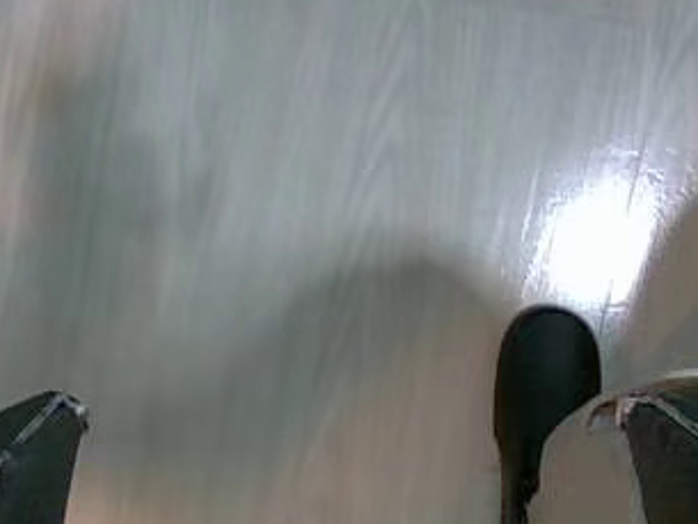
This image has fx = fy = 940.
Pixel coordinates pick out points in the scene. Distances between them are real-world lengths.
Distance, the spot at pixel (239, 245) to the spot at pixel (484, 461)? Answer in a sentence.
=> I get 0.229 m.
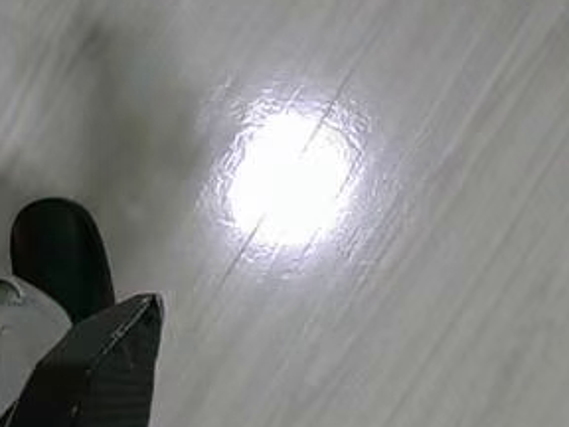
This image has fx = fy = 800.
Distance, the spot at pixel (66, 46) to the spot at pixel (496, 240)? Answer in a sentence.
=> I get 0.360 m.
